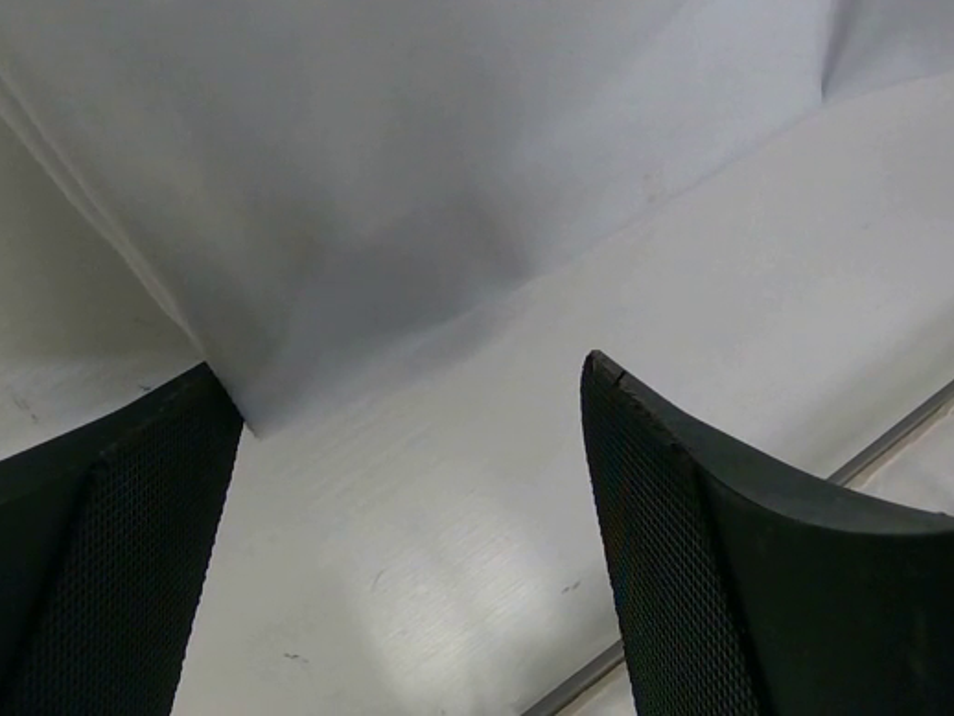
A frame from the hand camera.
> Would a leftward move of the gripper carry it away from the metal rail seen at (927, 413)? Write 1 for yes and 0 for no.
1
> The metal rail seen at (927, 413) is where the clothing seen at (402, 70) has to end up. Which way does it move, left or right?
right
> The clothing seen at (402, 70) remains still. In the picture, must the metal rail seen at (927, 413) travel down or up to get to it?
up
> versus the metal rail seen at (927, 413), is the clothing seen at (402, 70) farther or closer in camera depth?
closer
